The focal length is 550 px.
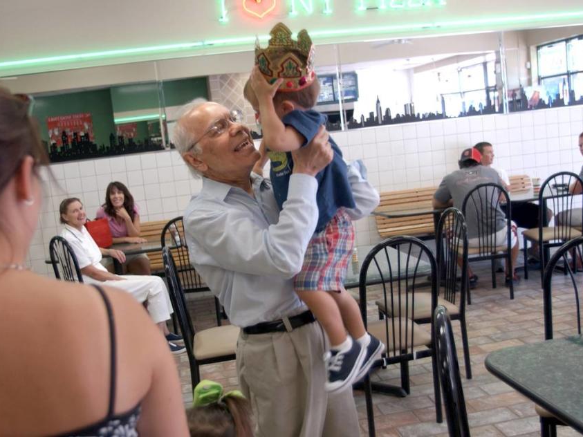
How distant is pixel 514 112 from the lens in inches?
247

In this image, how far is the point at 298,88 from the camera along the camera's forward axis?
151cm

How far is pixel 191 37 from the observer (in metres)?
5.65

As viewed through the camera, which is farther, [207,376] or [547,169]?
[547,169]

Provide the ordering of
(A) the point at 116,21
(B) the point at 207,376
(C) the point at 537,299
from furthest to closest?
(A) the point at 116,21, (C) the point at 537,299, (B) the point at 207,376

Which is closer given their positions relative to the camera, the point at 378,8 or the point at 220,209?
the point at 220,209

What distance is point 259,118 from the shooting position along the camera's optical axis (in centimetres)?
147

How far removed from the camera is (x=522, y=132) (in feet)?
20.5

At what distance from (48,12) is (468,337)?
4927 mm

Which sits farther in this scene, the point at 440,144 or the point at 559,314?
the point at 440,144

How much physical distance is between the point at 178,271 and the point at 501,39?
4.38 meters

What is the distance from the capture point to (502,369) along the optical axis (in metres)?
1.43

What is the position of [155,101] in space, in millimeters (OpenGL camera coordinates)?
(-1428, 1229, -5730)

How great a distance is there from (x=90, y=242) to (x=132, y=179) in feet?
5.83

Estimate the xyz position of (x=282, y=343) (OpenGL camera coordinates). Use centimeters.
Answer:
(-2, -34, -148)

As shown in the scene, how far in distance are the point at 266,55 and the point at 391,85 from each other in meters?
4.87

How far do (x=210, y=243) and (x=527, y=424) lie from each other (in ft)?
6.32

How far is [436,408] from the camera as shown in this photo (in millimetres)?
2620

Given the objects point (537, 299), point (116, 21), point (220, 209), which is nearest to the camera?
point (220, 209)

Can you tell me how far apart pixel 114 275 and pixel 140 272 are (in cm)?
91

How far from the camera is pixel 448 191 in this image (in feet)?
15.5

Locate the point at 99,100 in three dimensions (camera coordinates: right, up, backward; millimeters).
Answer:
(-1977, 1212, -5610)

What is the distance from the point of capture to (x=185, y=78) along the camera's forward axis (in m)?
5.73
